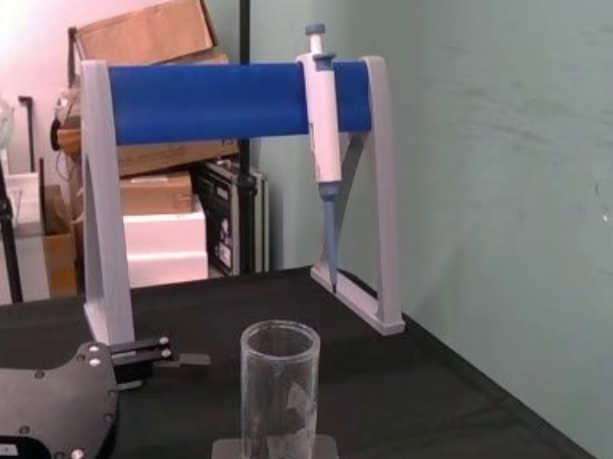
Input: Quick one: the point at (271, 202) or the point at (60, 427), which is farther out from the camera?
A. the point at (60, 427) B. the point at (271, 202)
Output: B
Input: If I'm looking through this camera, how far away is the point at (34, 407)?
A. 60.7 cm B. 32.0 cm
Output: B
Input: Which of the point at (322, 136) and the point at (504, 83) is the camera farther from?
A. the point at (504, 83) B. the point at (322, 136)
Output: A
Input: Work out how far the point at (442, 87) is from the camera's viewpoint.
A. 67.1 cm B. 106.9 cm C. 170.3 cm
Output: B
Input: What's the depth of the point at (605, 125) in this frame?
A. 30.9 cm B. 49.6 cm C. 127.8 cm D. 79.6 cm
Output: D
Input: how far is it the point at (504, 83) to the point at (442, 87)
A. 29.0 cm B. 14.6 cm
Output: B
